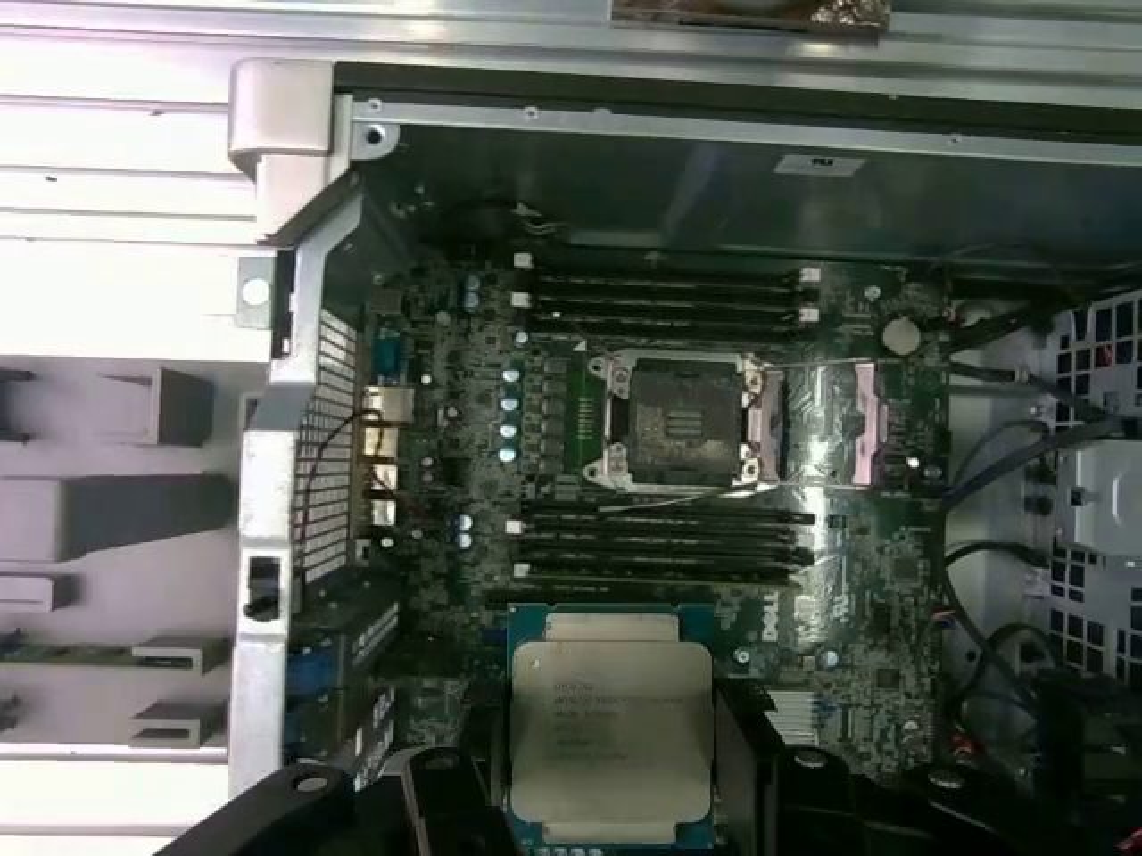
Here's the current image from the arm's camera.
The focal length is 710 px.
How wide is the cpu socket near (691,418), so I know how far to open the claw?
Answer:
91 mm
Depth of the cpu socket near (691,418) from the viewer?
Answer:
372 mm
